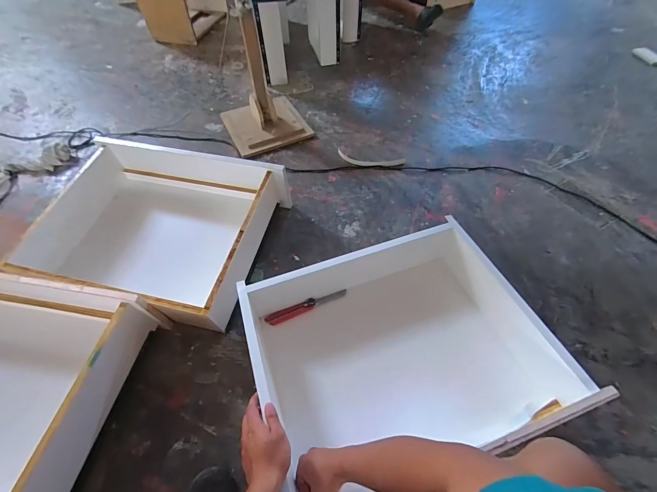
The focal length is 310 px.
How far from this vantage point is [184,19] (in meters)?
1.729

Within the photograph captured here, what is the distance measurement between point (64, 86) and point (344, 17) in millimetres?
1510

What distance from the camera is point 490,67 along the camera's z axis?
1656mm

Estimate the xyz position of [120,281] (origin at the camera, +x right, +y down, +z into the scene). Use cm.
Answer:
(-73.4, 12.7, 110.7)

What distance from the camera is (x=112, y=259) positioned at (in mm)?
1109

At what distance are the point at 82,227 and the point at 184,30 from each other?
135.0 cm

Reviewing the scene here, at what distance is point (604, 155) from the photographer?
1180 mm

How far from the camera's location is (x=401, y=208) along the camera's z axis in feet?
3.571

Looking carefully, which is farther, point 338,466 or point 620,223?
point 620,223

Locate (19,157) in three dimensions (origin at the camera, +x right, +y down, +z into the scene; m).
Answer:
(-1.248, -0.357, 1.266)

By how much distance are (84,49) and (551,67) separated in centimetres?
254.8

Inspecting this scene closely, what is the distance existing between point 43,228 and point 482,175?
1.447 metres

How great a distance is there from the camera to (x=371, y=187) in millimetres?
1142

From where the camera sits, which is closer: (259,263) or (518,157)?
(259,263)

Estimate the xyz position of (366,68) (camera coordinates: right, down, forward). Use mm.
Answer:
(198, -932, 1644)

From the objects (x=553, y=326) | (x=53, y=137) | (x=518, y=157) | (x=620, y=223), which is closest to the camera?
(x=553, y=326)

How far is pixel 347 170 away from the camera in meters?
1.215

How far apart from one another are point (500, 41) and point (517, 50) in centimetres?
12.5

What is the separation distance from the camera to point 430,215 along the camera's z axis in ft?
3.553

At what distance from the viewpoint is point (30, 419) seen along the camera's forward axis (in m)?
0.902

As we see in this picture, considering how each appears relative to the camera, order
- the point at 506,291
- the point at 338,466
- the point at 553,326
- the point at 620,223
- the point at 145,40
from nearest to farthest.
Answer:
the point at 338,466 → the point at 506,291 → the point at 553,326 → the point at 620,223 → the point at 145,40

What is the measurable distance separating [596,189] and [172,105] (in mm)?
1811

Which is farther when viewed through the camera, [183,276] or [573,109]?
[573,109]
